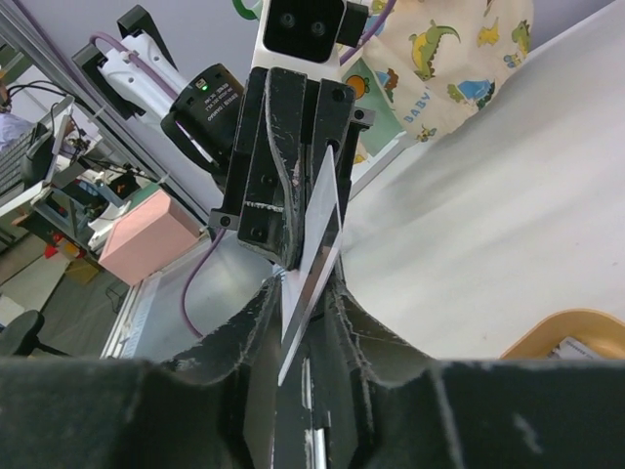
**i need the depth for the spot at pixel (513,19)
(in mm) Leave out the unit.**
621

**depth from camera for the spot at pixel (385,367)
(in mm) Leave out the unit.**
72

**Estimate the camera's range to the spot at pixel (156,328). (in mm) Leave out the unit.**
829

**What's the distance from my viewpoint to the spot at pixel (238,159)? (in mm) Leave out the unit.**
248

**Compared with the spot at pixel (494,176), is the spot at pixel (471,285) closer to the camera?**
yes

**Estimate how far from the lens the spot at pixel (28,242) is. (in mm) Leave out the unit.**
4924

**I want to know how far the spot at pixel (28,242) is from the spot at pixel (471,285). (in mm) Leave out the unit.**
5687

